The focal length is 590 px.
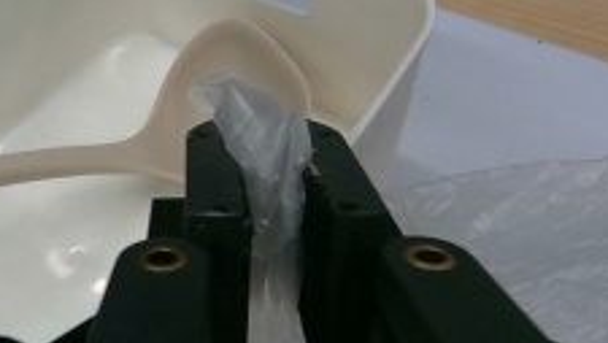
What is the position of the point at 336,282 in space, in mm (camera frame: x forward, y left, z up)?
(82, -4, -15)

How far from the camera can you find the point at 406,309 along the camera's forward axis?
69 millimetres

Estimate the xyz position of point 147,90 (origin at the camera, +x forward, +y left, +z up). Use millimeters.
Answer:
(326, 90, 47)

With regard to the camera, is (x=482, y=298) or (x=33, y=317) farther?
(x=33, y=317)

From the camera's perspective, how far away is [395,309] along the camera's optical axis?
72mm

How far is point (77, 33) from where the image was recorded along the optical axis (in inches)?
11.94

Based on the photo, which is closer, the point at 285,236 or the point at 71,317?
the point at 285,236

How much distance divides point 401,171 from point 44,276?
0.171 metres

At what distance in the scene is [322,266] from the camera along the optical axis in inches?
3.32

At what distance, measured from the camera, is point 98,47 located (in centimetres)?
31.8

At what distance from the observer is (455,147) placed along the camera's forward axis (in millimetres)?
295

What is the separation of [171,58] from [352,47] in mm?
119

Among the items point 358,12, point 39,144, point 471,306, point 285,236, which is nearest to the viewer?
point 471,306

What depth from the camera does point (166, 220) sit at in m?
0.090

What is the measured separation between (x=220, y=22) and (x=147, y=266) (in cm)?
23.7

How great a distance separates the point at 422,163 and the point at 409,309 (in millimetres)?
225

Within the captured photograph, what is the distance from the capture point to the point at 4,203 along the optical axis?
0.911ft

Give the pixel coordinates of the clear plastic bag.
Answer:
[266, 160]
